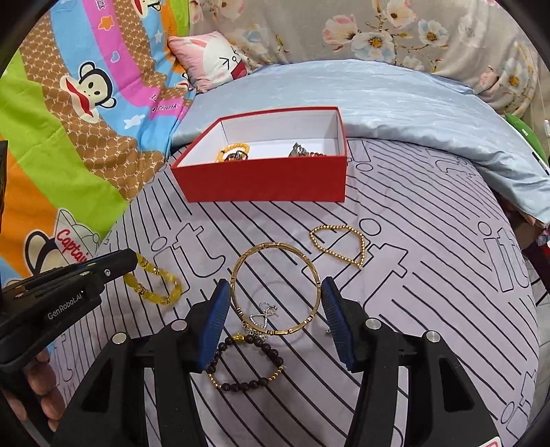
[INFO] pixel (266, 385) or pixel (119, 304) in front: pixel (266, 385)
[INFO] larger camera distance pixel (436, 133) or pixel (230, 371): pixel (436, 133)
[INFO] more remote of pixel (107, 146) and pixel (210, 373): pixel (107, 146)
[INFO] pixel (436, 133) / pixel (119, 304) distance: 582 mm
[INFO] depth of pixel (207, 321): 82 mm
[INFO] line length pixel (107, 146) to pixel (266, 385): 551 mm
